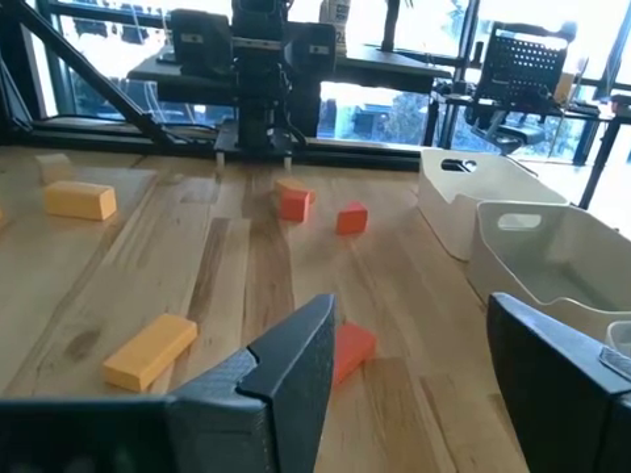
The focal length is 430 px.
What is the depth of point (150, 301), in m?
0.358
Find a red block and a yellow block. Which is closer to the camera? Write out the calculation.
Red block: pixel (355, 339), depth ≈ 33.4 cm
Yellow block: pixel (136, 365), depth ≈ 27.7 cm
Compare the depths: 27.7 < 33.4
Closer to the camera: yellow block
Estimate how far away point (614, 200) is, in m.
3.579
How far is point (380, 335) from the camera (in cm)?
36.4
